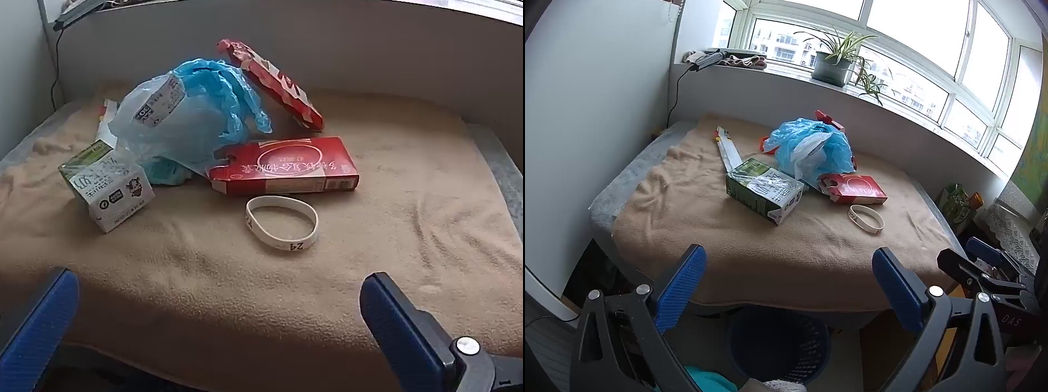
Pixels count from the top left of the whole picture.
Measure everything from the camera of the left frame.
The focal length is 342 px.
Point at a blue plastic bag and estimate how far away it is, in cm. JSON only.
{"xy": [192, 113], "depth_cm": 36.7}
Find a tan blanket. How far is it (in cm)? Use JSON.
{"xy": [408, 229], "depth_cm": 28.4}
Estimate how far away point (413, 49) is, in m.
0.455
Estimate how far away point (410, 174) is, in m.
0.351
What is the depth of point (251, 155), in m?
0.363
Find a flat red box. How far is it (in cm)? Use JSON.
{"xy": [283, 165], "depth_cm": 34.4}
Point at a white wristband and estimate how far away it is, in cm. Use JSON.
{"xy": [281, 220], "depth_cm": 31.3}
